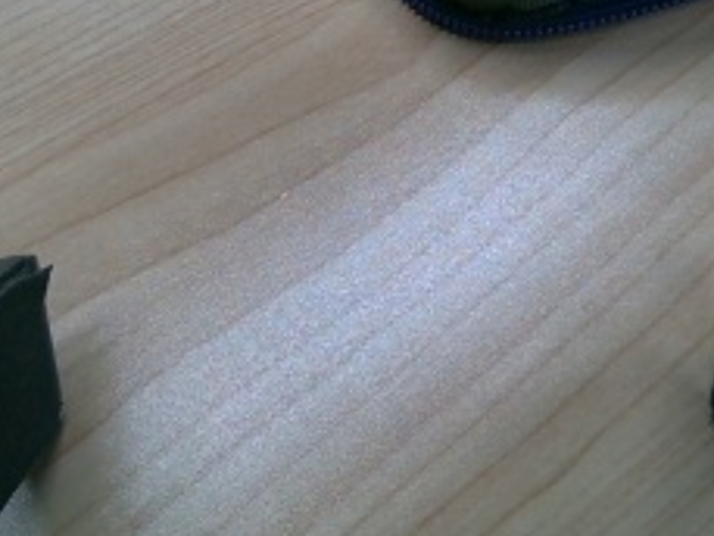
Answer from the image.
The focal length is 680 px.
Along the camera's viewing axis, point 637,241 is 108 mm out.
Looking through the camera, point 609,138 is about 116 mm away.
Point 453,238 and point 668,512 sit about 49 mm from each other.
